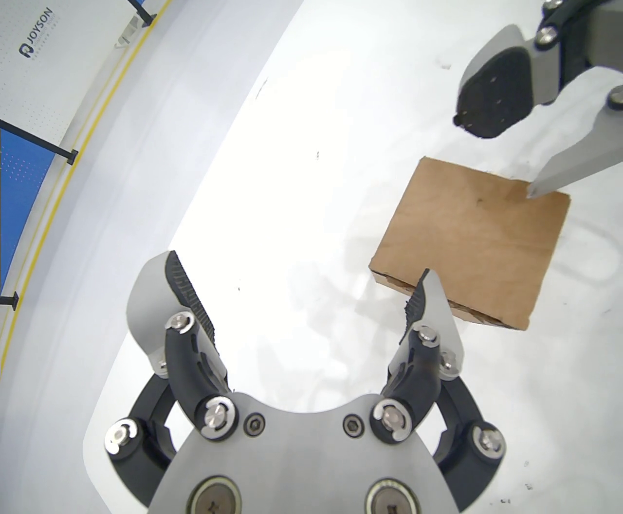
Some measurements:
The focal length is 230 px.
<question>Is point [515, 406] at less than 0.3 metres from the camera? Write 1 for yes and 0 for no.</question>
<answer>1</answer>
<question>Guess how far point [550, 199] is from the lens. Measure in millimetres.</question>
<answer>Approximately 114 millimetres.</answer>
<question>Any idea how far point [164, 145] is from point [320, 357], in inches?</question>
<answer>Approximately 67.5 inches.</answer>
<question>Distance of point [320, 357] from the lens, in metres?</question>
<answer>Approximately 0.223 metres.</answer>
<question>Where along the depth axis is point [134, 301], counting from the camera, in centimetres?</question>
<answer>Approximately 7.5 centimetres.</answer>
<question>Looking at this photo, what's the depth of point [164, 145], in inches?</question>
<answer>Approximately 56.4 inches.</answer>
